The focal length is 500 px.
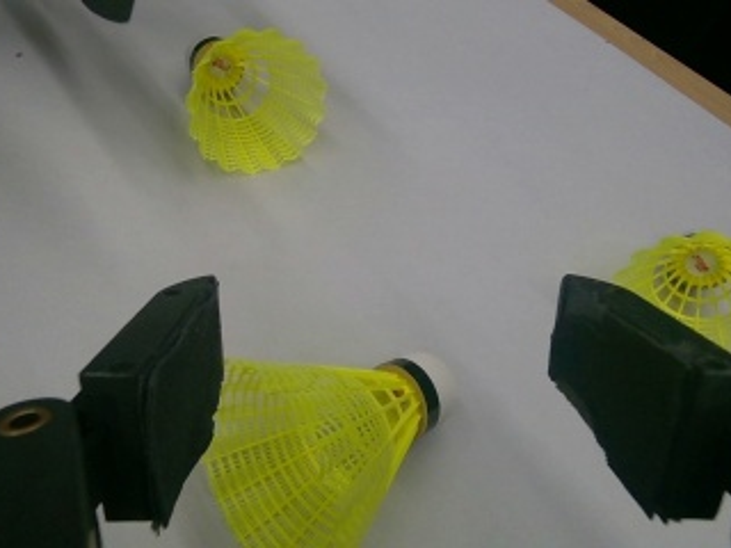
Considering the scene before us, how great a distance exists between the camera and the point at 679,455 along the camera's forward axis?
0.228 feet

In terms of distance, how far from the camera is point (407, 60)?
32.1 cm

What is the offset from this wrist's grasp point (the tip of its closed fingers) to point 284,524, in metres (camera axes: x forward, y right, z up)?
(0.034, -0.028, -0.068)

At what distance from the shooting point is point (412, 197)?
9.74 inches

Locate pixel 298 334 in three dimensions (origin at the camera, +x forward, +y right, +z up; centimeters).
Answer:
(19.0, -2.6, -2.3)

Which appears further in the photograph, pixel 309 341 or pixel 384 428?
pixel 309 341

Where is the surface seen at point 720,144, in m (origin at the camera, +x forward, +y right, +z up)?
(0.341, 0.238, 0.087)

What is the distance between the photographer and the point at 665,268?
0.778 ft

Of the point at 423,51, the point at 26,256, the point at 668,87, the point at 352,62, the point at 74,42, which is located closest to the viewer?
the point at 26,256

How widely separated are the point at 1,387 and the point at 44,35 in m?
0.20

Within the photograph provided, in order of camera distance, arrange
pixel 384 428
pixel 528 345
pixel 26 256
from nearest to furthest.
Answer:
pixel 384 428
pixel 26 256
pixel 528 345

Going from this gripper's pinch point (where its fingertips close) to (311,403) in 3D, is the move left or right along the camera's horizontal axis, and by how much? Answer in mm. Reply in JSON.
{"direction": "left", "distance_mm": 20}

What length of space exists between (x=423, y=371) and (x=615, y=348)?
8.5 centimetres

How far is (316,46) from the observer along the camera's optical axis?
308mm

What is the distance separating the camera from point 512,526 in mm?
167

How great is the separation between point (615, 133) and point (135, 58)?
0.29 meters

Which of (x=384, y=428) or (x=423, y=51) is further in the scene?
(x=423, y=51)

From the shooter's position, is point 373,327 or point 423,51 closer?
point 373,327

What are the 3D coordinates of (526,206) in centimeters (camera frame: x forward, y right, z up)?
(26.3, 8.4, 3.5)

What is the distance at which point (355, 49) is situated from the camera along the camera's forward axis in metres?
0.32

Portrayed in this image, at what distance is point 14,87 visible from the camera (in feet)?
0.76

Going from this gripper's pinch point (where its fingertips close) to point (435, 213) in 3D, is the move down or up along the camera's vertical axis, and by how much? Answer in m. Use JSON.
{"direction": "up", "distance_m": 0.036}

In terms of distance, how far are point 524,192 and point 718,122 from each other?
19.8 centimetres

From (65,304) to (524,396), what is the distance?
0.579ft

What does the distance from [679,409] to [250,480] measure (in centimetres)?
12.2

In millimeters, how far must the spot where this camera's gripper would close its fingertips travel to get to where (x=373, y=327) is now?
88

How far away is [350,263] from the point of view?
21.5cm
